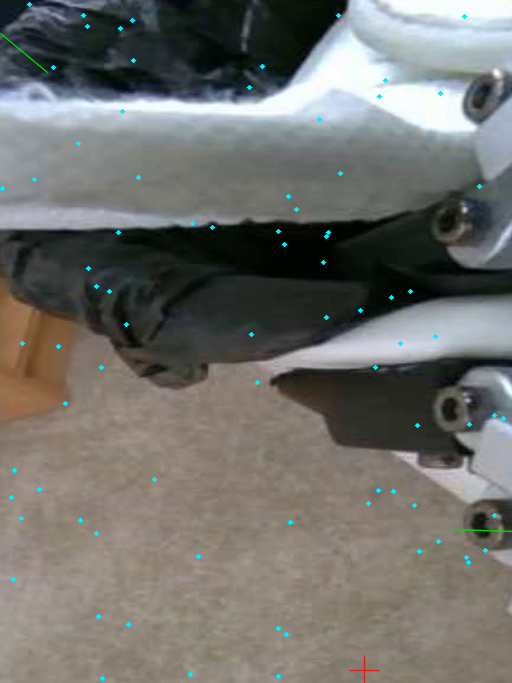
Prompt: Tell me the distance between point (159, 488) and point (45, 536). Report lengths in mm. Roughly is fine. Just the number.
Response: 119

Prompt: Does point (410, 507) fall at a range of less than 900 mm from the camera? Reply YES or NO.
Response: YES

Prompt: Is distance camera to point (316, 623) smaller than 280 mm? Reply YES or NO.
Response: NO

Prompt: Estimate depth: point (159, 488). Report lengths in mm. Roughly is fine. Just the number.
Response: 593

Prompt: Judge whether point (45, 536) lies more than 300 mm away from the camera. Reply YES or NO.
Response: YES

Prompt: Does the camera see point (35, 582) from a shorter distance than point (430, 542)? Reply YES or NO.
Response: NO

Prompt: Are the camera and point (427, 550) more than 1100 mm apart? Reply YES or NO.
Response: NO

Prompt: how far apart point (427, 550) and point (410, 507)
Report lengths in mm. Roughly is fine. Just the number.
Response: 39

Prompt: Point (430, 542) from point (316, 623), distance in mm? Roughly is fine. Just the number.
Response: 97

